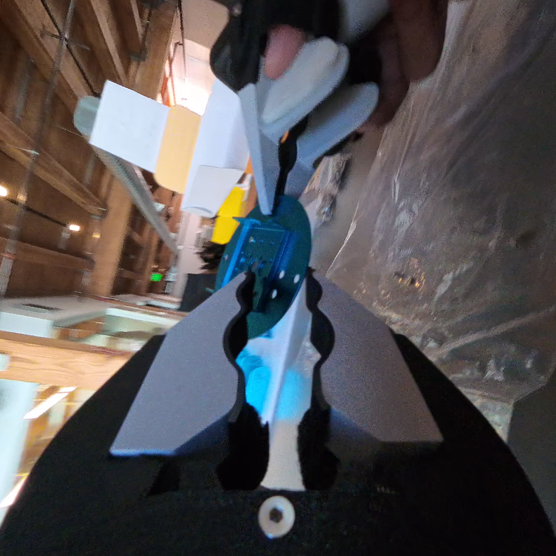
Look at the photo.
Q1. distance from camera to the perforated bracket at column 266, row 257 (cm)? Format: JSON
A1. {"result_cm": 15.7}

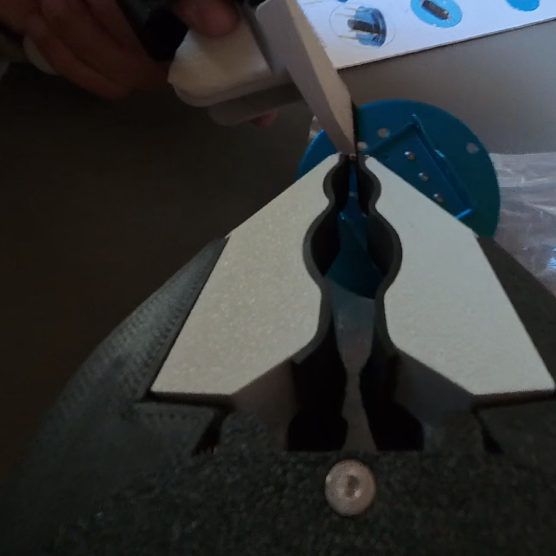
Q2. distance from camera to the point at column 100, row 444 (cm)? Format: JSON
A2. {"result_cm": 6.9}

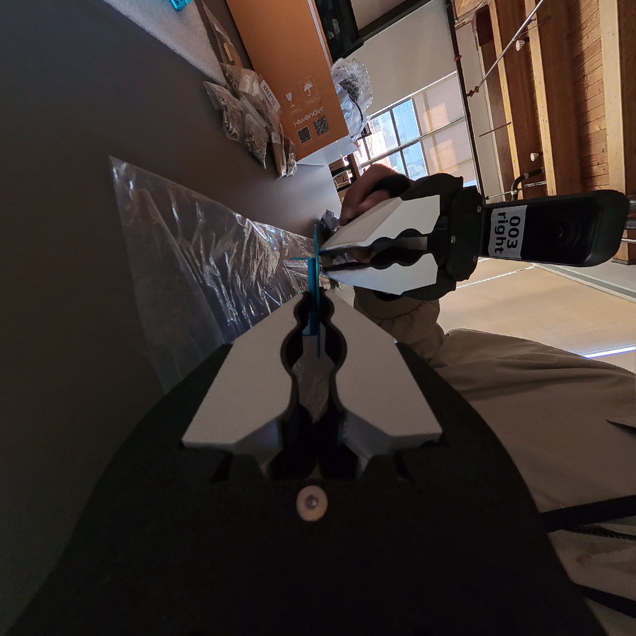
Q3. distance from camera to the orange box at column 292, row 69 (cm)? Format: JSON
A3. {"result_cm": 32.3}

